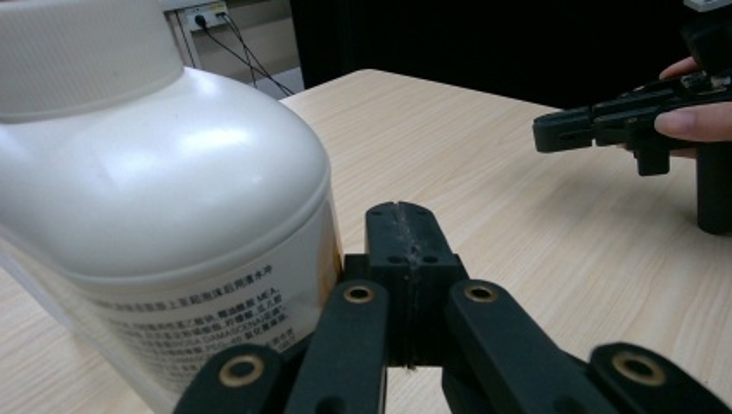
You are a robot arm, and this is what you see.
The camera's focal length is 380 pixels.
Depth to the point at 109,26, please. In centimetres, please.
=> 7.2 centimetres
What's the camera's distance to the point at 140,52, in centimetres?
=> 7.8 centimetres
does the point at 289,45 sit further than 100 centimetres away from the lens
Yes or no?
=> Yes
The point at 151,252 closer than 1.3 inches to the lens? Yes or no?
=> No
